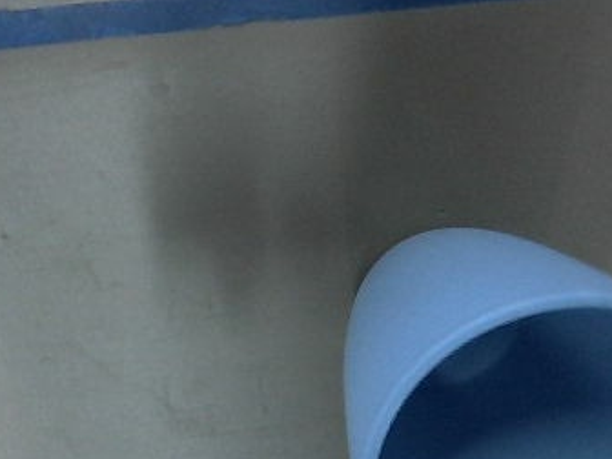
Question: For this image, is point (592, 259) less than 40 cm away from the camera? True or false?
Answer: true

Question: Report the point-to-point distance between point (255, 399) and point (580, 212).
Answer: 11.5 cm

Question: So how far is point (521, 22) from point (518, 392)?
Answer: 10.7 cm

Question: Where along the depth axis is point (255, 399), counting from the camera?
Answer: 26.6 cm

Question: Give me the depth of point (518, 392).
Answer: 25.1 cm

